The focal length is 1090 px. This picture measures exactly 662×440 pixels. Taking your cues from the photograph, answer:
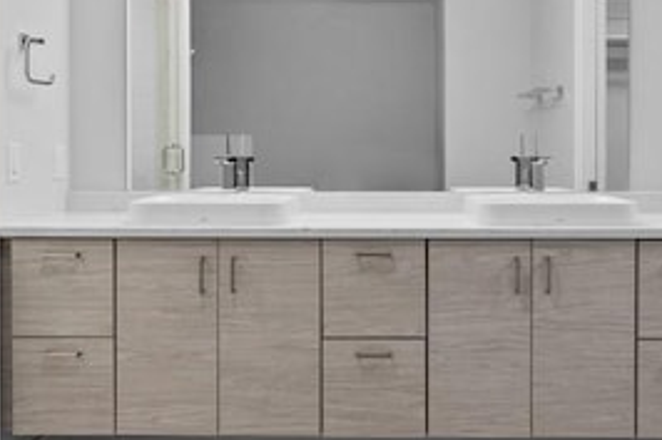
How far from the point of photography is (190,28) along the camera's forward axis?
372cm

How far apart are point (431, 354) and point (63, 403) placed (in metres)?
1.03

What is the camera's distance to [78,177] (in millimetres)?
3736

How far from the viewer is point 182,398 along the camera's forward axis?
3073 millimetres

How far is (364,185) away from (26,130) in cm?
113

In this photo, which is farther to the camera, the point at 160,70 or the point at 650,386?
the point at 160,70

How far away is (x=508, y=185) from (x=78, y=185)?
1460mm

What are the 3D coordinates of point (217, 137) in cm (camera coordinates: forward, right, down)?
(373, -38, -28)

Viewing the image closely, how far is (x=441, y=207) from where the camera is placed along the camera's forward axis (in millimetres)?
3726

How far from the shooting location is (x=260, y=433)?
121 inches

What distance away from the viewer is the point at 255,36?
370cm

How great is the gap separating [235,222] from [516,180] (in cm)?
106

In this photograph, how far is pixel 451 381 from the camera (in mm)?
3041

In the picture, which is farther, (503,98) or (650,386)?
(503,98)

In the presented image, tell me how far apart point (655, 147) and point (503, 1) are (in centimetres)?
71

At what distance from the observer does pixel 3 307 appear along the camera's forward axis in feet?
10.1

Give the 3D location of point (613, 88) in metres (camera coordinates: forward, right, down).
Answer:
(3.63, 0.95, -0.45)

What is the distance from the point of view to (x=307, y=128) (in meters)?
3.71

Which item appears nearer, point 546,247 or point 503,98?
point 546,247

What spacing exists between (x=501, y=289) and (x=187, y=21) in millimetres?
1478

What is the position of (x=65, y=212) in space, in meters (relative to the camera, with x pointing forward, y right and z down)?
(3.67, -0.88, -0.03)
